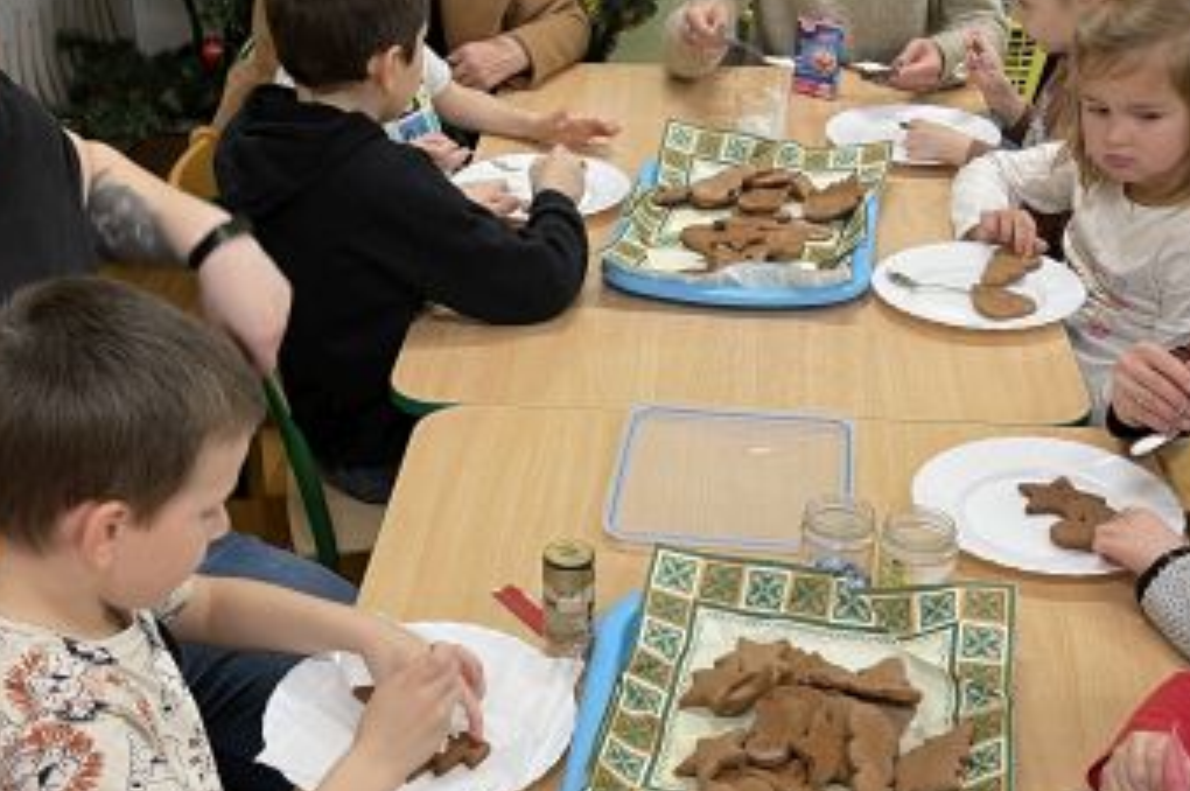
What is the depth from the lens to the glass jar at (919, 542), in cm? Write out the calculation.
Edge pixels: (918, 506), (918, 587)
Actual span parallel to the image plane ≈ 8.6 cm
Span in pixels = 587 - 506 = 81 px
Focal length ≈ 1710 px
Distance = focal length × actual span / span in pixels = 1710 × 8.6 / 81 = 181.6 cm
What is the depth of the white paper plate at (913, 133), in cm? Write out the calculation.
Edge pixels: (827, 136), (1000, 136)
Actual span parallel to the image plane ≈ 31.3 cm
Span in pixels = 1000 - 827 = 173 px
Distance = focal length × actual span / span in pixels = 1710 × 31.3 / 173 = 309.4 cm
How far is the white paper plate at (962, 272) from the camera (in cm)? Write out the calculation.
Edge pixels: (875, 271), (1083, 307)
Actual span parallel to the image plane ≈ 30.8 cm
Span in pixels = √((1083 - 875)² + (307 - 271)²) = 211 px
Distance = focal length × actual span / span in pixels = 1710 × 30.8 / 211 = 249.6 cm
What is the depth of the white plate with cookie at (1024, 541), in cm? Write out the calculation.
Edge pixels: (911, 500), (1179, 501)
Actual span parallel to the image plane ≈ 31.3 cm
Span in pixels = √((1179 - 911)² + (501 - 500)²) = 268 px
Distance = focal length × actual span / span in pixels = 1710 × 31.3 / 268 = 199.7 cm
